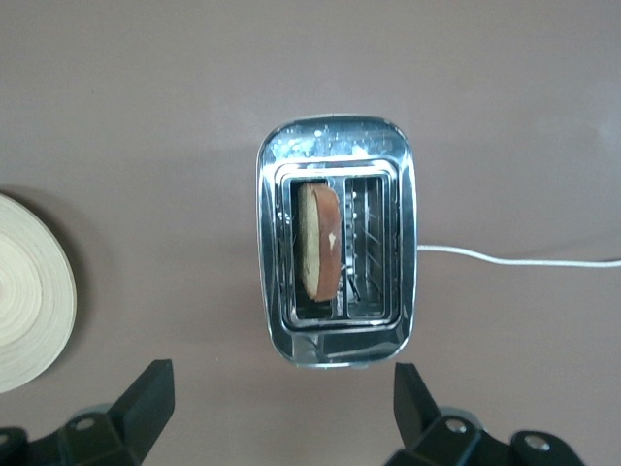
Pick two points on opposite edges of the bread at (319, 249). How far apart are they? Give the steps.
Physical span ≈ 10.5 cm
Edges: (319, 183), (319, 301)
Span in pixels = 301 − 183 = 118 px
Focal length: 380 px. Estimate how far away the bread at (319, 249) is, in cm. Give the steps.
Depth = focal length × physical span ÷ span in pixels = 380 × 10.5 ÷ 118 = 33.8 cm
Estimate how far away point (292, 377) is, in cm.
57.5
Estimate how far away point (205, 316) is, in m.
0.558
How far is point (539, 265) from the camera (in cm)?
55.8
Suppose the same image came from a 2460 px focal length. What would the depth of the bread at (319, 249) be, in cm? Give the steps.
Depth = focal length × physical span ÷ span in pixels = 2460 × 10.5 ÷ 118 = 218.9 cm
